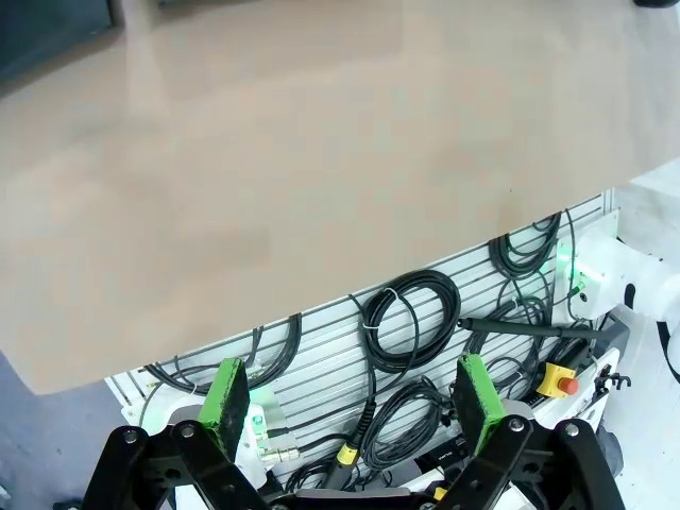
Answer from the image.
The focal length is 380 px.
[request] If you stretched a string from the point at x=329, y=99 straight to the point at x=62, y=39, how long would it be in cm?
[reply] ~22.8cm
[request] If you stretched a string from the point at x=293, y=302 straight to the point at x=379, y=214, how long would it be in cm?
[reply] ~12.1cm
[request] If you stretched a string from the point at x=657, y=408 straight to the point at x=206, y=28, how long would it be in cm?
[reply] ~217.2cm
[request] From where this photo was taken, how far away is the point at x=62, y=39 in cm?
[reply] ~16.7cm
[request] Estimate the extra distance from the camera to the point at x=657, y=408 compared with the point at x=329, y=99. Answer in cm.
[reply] ~103.9cm
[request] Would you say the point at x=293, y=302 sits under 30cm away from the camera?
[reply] no
